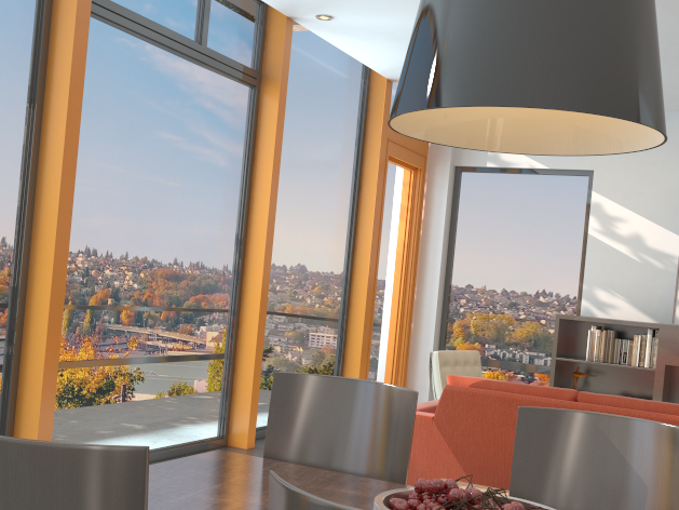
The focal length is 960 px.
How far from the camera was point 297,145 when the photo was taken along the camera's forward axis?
302 inches

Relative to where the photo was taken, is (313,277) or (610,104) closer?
(610,104)

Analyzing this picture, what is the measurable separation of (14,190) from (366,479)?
2.97 meters

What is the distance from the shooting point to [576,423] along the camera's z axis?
105 inches

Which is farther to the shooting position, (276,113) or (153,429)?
(276,113)

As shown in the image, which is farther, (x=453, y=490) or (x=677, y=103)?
(x=677, y=103)

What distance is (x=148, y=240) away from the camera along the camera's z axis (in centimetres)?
596

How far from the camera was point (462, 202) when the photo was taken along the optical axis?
996 cm

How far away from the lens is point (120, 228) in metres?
5.70

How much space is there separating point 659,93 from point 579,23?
0.76ft

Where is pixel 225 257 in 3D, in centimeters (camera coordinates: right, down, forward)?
(-82, 2, 680)

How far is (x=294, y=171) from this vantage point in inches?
302

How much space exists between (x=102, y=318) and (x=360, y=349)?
3.50m

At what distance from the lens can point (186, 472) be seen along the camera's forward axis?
2.55 metres

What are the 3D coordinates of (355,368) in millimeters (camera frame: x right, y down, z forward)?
(146, 1037, 8687)

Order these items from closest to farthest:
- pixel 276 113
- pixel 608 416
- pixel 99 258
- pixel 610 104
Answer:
pixel 610 104 < pixel 608 416 < pixel 99 258 < pixel 276 113

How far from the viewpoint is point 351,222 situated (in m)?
8.73

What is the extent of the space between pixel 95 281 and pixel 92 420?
0.83m

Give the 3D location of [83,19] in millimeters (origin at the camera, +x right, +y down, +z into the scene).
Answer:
(-1336, -1224, 5002)

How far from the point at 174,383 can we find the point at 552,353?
386 cm

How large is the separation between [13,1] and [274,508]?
161 inches

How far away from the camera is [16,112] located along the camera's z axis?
487cm

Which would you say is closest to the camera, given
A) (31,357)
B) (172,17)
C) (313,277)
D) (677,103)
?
(31,357)
